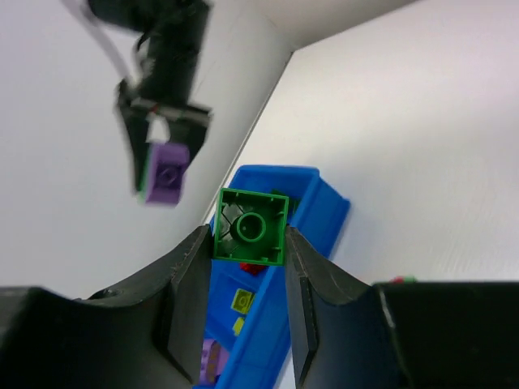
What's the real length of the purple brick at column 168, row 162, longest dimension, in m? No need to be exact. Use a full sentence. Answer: Measured end to end, the purple brick at column 168, row 162 is approximately 0.06 meters.
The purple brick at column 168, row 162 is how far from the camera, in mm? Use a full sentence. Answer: From the lens, the purple brick at column 168, row 162 is about 312 millimeters away.
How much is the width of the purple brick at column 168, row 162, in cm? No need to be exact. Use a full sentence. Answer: Measured across, the purple brick at column 168, row 162 comes to 4 centimeters.
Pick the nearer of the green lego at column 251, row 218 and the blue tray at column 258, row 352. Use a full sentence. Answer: Of the blue tray at column 258, row 352 and the green lego at column 251, row 218, the one nearer the lens is the green lego.
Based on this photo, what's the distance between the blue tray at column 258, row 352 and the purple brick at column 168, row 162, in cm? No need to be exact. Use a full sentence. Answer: The direct distance between the blue tray at column 258, row 352 and the purple brick at column 168, row 162 works out to 24 centimeters.
